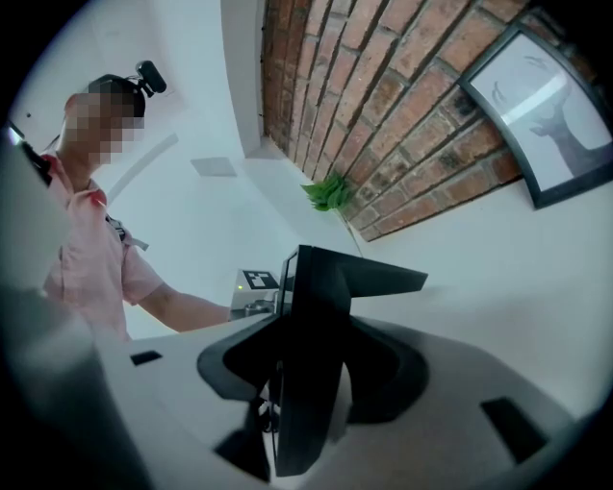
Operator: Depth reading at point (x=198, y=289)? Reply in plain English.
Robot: 21.9 in from the camera.
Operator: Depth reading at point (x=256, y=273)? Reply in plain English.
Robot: 8.7 in from the camera.
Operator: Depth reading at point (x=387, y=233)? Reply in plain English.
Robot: 17.4 in from the camera.
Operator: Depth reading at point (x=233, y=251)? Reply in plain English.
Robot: 24.3 in from the camera.
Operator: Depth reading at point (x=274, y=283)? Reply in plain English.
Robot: 8.5 in from the camera.
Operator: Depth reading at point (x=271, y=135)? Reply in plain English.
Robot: 22.2 in from the camera.
